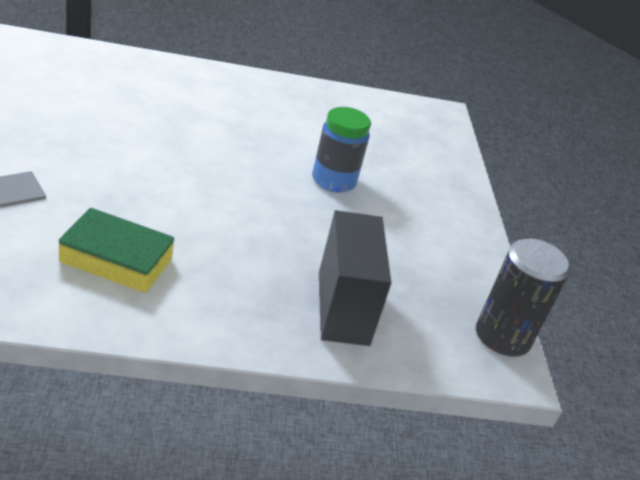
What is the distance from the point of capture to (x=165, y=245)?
0.867 m

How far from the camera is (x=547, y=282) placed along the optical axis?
81.0 cm

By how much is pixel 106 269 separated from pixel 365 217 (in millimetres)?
282

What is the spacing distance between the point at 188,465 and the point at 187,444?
5.3cm

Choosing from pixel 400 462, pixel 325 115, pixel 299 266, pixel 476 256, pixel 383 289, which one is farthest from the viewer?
pixel 400 462

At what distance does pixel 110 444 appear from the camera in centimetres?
167.8

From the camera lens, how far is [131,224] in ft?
2.897

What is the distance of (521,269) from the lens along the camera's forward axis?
814 millimetres

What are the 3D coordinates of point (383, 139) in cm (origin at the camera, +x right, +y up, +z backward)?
(9.5, 15.1, -119.8)

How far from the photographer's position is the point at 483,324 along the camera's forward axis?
0.881 m

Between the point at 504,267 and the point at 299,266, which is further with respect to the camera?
the point at 299,266

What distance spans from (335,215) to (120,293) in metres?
0.243

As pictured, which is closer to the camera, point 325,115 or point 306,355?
point 306,355

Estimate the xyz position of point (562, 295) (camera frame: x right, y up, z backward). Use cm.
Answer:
(71.9, -16.5, -237.2)

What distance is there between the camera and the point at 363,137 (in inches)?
40.24

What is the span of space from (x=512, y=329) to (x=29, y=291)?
19.92 inches

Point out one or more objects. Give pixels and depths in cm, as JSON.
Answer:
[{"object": "can", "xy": [522, 297], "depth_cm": 82.7}, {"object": "jar", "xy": [341, 149], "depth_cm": 101.7}]

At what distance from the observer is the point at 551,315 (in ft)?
7.513
